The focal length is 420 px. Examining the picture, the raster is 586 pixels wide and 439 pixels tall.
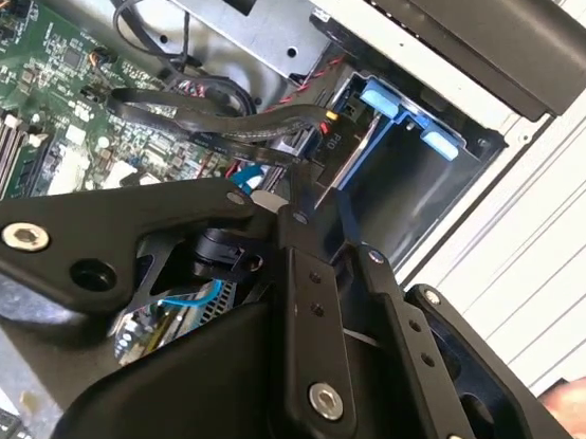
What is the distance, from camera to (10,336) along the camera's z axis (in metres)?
0.066

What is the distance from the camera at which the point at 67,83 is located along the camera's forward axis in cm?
31.8

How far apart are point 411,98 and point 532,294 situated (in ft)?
0.941

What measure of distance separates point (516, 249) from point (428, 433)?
33.6cm

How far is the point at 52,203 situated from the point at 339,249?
8.1 cm

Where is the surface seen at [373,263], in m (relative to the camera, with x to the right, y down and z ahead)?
(0.024, 0.013, 0.122)

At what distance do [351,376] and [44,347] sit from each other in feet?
0.182

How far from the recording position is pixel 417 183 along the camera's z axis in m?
0.234

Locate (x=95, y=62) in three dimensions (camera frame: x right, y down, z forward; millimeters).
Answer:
(-140, -111, 295)

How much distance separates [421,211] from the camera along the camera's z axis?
211 mm

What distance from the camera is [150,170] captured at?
1.111 feet

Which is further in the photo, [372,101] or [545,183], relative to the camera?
[545,183]

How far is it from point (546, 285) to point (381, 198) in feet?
0.676

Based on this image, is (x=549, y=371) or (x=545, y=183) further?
(x=549, y=371)

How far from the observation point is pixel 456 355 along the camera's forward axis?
0.354 ft

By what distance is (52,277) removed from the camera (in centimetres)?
6.6

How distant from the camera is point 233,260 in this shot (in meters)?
0.116

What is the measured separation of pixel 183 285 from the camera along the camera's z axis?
115mm

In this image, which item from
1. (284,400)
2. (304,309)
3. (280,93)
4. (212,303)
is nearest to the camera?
(284,400)

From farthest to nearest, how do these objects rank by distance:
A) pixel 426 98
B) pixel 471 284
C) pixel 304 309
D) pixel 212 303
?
1. pixel 471 284
2. pixel 212 303
3. pixel 426 98
4. pixel 304 309

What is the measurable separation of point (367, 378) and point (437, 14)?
0.414 feet

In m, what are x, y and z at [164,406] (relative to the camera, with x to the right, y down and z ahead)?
(-0.019, 0.028, 0.062)

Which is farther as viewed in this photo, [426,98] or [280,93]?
[280,93]
